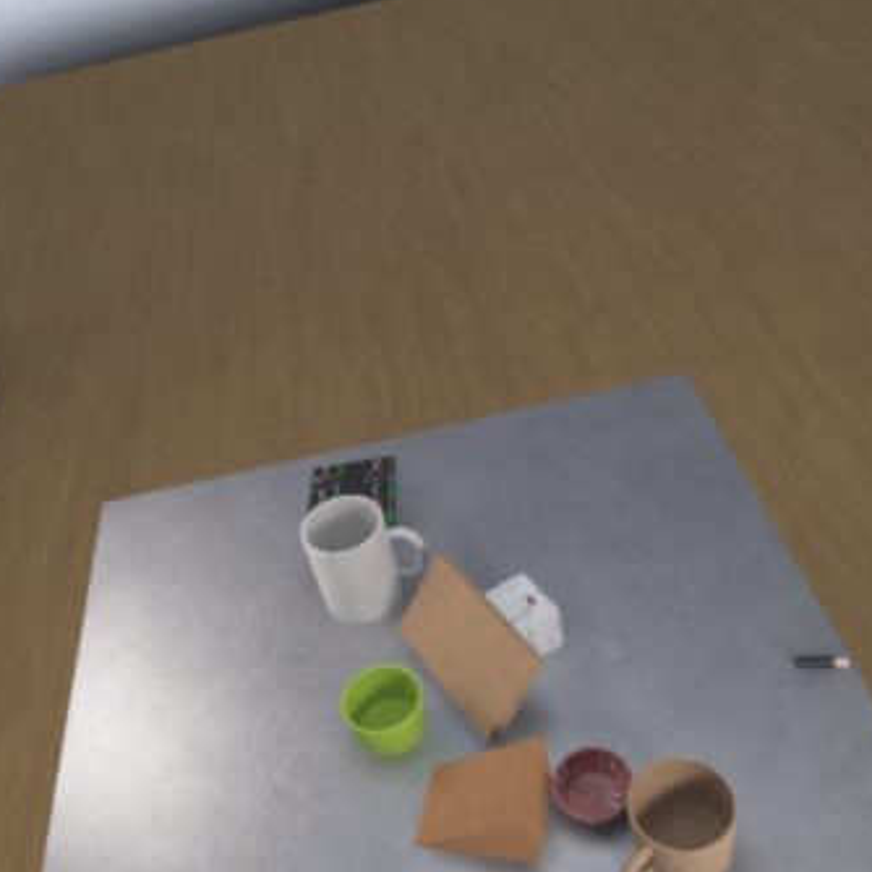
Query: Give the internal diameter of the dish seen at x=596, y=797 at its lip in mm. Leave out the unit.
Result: 63
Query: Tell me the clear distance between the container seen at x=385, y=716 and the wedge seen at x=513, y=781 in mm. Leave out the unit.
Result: 29
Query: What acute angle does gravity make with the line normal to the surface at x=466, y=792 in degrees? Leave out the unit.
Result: 32
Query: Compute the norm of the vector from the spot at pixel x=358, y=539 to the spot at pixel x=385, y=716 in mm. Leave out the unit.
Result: 207
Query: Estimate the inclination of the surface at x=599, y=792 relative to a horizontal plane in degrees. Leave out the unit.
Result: 1
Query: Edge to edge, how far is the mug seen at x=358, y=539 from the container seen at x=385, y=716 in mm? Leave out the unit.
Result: 96
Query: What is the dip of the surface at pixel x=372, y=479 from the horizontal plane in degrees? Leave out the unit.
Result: 8
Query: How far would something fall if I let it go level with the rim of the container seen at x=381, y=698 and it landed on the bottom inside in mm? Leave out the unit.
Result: 42
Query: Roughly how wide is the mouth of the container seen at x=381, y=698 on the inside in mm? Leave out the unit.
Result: 69
